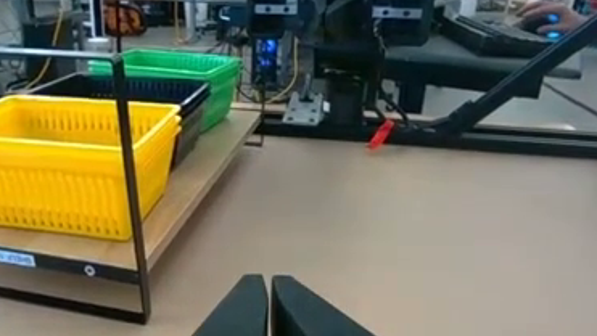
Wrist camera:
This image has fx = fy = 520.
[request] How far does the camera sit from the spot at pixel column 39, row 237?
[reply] 37.0 centimetres
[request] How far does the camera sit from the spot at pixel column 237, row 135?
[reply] 61.6 centimetres
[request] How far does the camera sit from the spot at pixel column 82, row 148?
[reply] 33.9 centimetres
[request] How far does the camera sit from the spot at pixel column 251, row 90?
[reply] 76.6 centimetres
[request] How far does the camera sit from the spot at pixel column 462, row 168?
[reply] 73.1 centimetres
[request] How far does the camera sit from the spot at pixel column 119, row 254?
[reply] 35.7 centimetres
